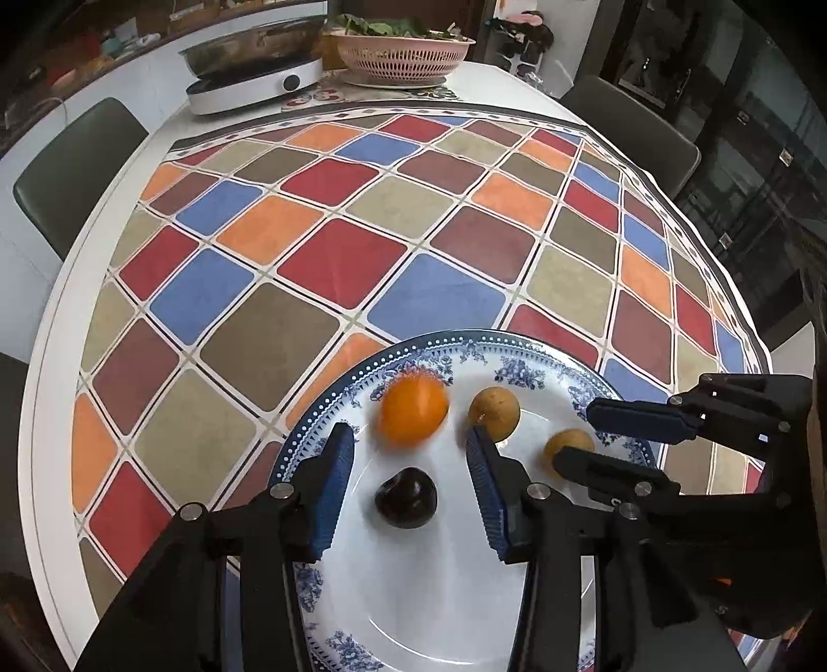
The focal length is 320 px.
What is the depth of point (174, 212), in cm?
22.5
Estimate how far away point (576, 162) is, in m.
0.333
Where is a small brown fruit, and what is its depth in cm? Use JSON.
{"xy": [495, 409], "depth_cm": 14.3}
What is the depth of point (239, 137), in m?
0.296
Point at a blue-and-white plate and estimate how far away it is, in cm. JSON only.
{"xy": [426, 598], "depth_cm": 11.8}
